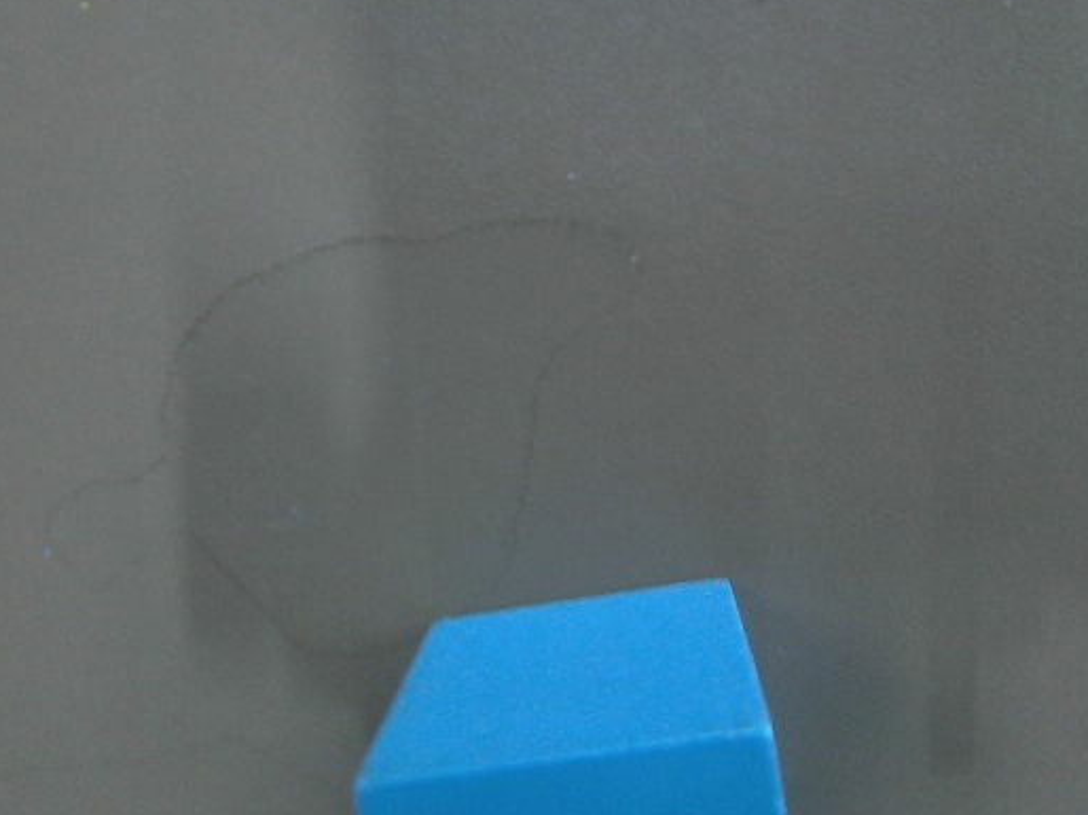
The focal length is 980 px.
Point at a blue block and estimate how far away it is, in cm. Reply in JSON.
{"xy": [608, 714], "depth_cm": 12.6}
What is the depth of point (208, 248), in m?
0.16
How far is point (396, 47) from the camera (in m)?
0.16
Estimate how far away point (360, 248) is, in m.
0.16
